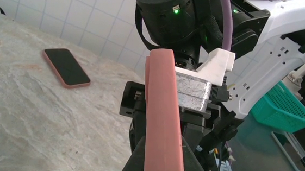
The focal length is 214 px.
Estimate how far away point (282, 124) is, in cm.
83.6
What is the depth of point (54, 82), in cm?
50.7
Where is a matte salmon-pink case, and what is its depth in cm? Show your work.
Pixel: (161, 122)
Edge pixels: (146, 125), (180, 125)
Span in the image = 180 - 146 = 34 px
Actual span ~ 1.2 cm
Distance = focal length * actual span / span in the image = 214 * 1.2 / 34 = 7.6 cm
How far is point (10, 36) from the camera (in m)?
0.559
